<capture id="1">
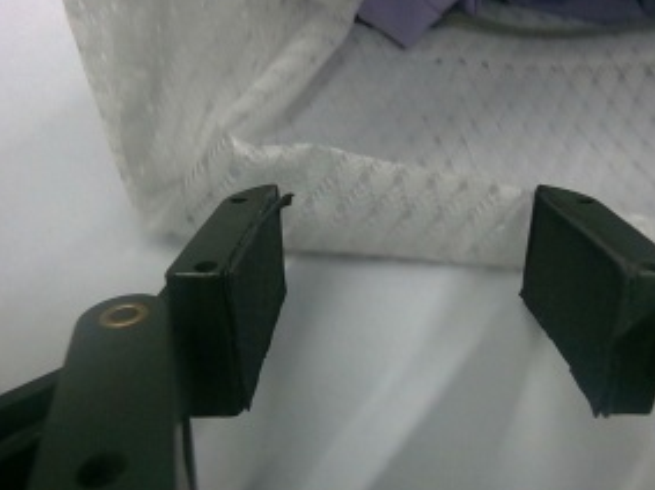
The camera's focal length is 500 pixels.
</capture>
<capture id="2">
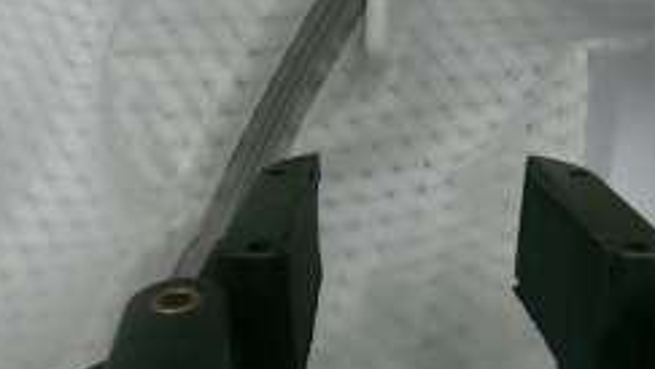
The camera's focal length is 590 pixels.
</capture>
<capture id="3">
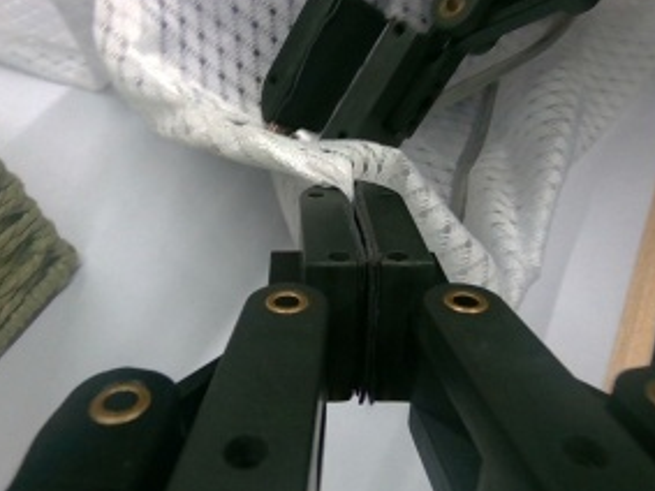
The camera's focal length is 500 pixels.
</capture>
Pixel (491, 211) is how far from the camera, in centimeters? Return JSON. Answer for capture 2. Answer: {"answer_cm": 12.8}
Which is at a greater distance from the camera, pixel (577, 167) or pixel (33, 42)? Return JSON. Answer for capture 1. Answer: {"answer": "pixel (33, 42)"}
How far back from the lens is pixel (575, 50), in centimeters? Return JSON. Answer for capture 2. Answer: {"answer_cm": 14.2}
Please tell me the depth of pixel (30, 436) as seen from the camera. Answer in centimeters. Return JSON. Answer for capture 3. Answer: {"answer_cm": 14.1}
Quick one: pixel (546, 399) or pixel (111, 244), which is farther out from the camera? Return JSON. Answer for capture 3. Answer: {"answer": "pixel (111, 244)"}
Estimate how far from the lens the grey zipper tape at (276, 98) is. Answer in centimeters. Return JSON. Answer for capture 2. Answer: {"answer_cm": 13.3}
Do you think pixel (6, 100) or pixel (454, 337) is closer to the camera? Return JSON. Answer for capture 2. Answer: {"answer": "pixel (454, 337)"}
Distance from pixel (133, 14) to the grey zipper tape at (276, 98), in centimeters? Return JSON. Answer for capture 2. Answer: {"answer_cm": 4.2}
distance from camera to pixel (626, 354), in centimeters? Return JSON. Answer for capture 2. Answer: {"answer_cm": 7.1}
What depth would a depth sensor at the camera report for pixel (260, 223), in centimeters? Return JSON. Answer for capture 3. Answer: {"answer_cm": 18.2}
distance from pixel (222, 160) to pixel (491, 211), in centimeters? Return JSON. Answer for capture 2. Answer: {"answer_cm": 6.1}
